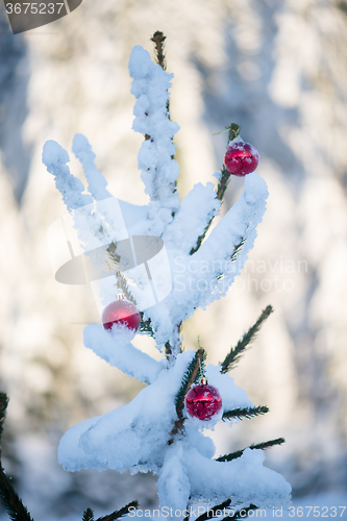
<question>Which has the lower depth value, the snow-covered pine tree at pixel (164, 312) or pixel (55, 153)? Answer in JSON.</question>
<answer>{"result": "pixel (55, 153)"}</answer>
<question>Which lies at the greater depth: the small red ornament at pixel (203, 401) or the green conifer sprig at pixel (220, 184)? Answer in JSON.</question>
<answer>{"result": "green conifer sprig"}</answer>
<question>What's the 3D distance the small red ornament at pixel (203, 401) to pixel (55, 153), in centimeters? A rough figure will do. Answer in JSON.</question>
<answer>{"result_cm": 41}</answer>
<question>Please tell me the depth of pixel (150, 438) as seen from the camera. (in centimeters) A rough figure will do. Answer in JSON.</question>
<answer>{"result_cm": 56}</answer>
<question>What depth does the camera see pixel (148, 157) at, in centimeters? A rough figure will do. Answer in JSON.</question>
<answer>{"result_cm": 55}</answer>
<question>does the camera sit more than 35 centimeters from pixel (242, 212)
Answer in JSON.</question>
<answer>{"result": true}</answer>
